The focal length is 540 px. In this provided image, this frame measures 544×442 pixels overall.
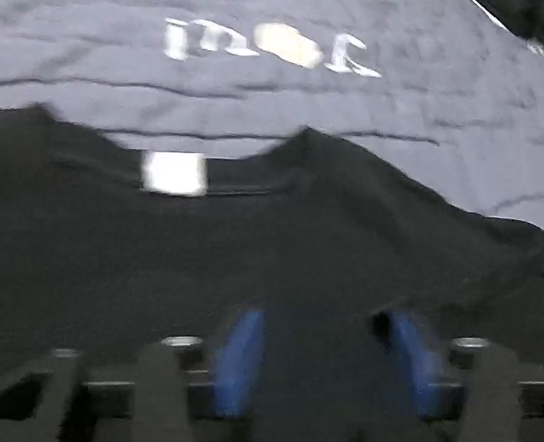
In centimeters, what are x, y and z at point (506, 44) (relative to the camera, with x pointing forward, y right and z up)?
(70.3, 33.5, 25.3)

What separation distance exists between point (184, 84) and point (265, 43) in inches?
4.56

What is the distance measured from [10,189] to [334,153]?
17.6cm

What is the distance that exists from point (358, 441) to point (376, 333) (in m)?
0.06

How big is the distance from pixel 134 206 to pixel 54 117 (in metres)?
0.07

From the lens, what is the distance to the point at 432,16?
2.166 ft

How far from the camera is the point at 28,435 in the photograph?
0.07m

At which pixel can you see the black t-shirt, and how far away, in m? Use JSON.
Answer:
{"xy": [37, 260], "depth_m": 0.224}

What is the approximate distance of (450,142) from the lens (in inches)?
17.16

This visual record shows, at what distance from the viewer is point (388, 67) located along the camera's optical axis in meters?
0.50

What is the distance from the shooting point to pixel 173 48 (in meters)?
0.40

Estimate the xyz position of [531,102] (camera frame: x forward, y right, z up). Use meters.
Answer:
(0.549, 0.288, 0.131)

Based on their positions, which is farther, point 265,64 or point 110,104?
point 265,64

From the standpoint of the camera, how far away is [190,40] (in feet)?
1.37

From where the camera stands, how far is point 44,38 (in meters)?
0.36

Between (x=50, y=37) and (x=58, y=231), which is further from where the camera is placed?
(x=50, y=37)

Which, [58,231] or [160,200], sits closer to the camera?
[58,231]

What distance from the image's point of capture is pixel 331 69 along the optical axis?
17.93 inches
